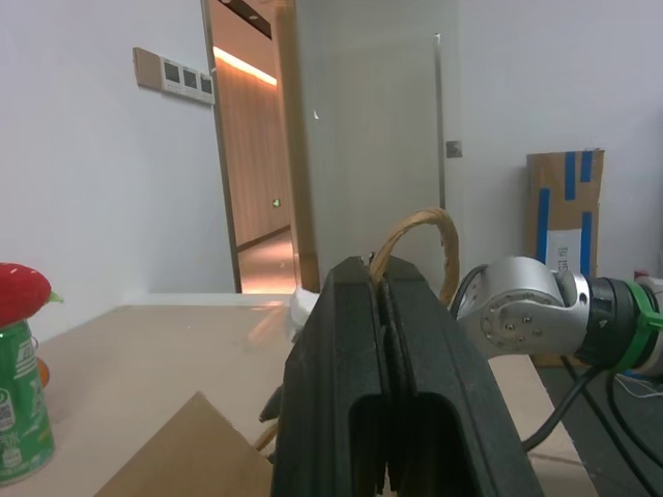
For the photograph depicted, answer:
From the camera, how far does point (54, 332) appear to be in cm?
72.6

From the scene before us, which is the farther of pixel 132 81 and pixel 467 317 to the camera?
pixel 132 81

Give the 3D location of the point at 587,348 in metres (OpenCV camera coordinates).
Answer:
(0.171, 0.065, 0.270)

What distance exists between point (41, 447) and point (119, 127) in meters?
0.704

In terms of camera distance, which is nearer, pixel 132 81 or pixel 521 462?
pixel 521 462

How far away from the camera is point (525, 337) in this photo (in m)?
0.270

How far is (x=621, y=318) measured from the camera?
0.860ft

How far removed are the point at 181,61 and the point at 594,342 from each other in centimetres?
116.4

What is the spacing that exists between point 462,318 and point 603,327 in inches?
3.55

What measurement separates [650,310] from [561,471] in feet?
0.470

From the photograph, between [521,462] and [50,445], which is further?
[50,445]

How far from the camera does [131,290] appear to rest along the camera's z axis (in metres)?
0.895

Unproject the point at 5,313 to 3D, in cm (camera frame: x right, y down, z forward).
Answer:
(-28.2, 5.4, 34.9)

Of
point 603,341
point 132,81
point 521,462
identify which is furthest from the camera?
point 132,81

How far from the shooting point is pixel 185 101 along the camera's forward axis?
1111mm

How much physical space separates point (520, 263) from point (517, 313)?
0.038m

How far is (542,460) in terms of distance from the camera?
0.323 meters

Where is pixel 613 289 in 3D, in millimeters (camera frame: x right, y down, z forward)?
(188, 26, 269)

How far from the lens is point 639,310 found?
0.261 m

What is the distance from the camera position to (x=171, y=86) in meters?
1.052

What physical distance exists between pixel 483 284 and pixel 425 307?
0.754 feet

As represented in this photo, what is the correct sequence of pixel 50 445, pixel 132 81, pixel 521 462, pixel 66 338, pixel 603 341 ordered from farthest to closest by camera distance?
pixel 132 81
pixel 66 338
pixel 50 445
pixel 603 341
pixel 521 462

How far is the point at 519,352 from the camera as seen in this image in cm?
27.8
